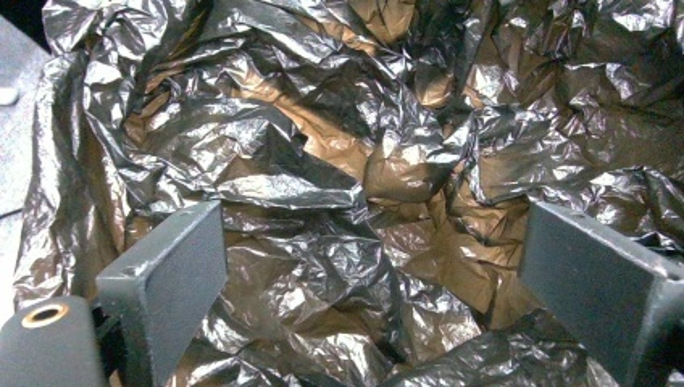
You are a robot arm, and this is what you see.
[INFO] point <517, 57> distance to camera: 7in
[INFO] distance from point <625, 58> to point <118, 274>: 8in
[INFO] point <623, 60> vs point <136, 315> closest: point <136, 315>
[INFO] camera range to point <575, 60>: 7in
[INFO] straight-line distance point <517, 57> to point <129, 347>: 8in
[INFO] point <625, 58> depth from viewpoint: 6in
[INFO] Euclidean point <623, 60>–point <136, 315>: 8in
